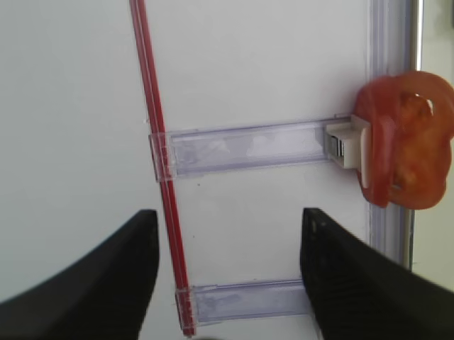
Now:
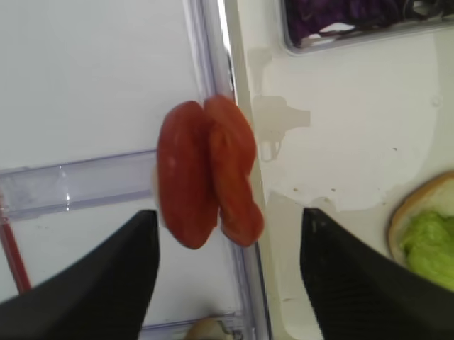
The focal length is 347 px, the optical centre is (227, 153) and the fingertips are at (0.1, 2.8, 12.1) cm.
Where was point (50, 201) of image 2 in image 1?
[214, 162]
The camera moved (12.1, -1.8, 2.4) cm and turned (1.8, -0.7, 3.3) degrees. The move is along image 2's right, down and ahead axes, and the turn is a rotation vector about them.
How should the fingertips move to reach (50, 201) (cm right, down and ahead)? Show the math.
Match in image 1: (214, 162)
Lens distortion: small
Without the rotation = (214, 162) rotated by (-1.8, 0.7, -3.3) degrees = (219, 174)
Disparity in x = 219 - 50 = 169 px
Pixels from centre = 219 - 227 = -8 px
Depth = (focal length * move right - pixels from centre * move ahead) / disparity = (347 * 12.1 - (-8) * 2.4) / 169 = (4198.7 - (-19.2)) / 169 = 4217.9 / 169 = 25.0 cm
Right of the camera = (x - centre x) * depth / focal length = (50 - 227) * 25.0 / 347 = -12.8 cm
Down from the camera = (y - centre y) * depth / focal length = (201 - 153) * 25.0 / 347 = 3.5 cm
Offset = (right, down, depth) - fingertips = (-12.8, 3.5, 25.0) - (0.1, 2.8, 12.1) = (-12.9, 0.7, 12.9) cm
Between the fingers? no
